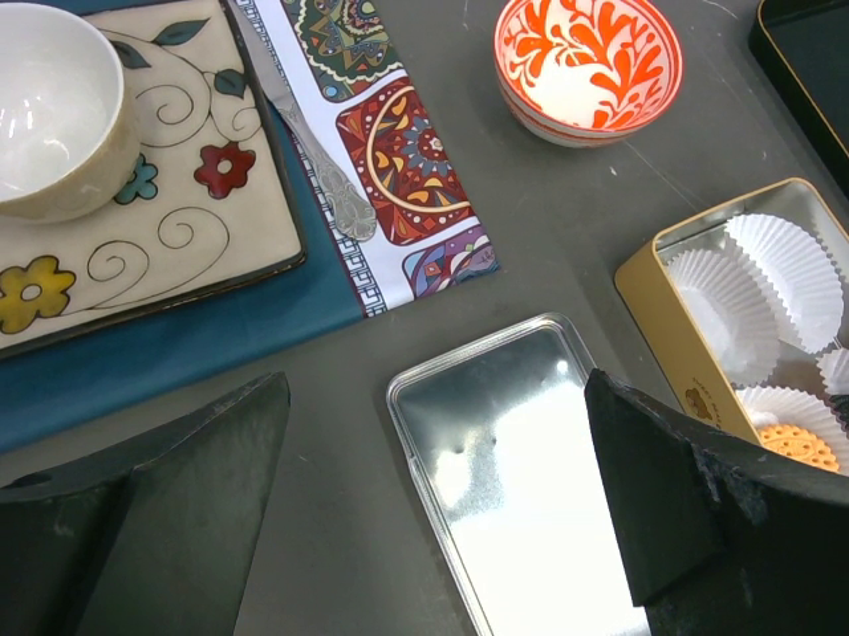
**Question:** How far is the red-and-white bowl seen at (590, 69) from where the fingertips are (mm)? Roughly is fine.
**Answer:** The Euclidean distance from the gripper fingertips to the red-and-white bowl seen at (590, 69) is 295 mm.

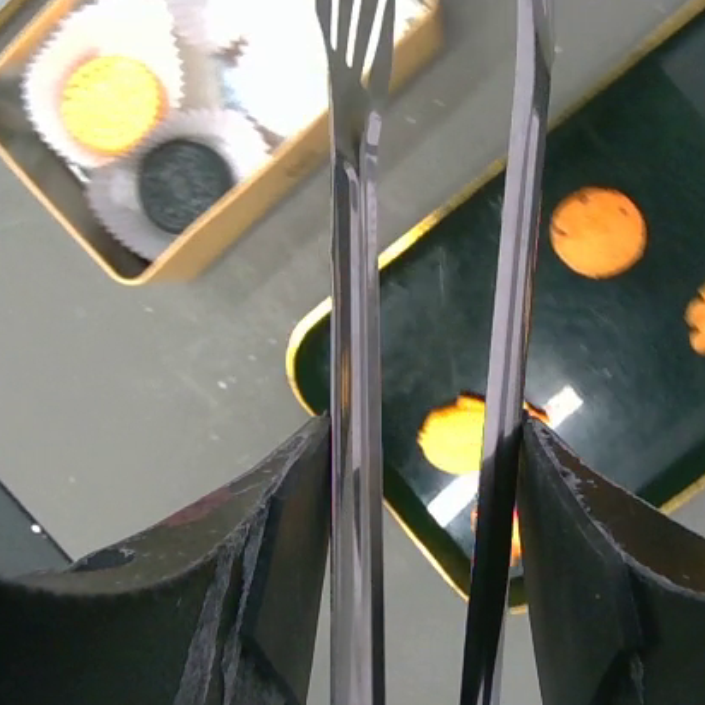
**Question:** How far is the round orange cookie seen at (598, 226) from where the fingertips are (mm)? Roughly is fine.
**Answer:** The Euclidean distance from the gripper fingertips to the round orange cookie seen at (598, 226) is 208 mm.

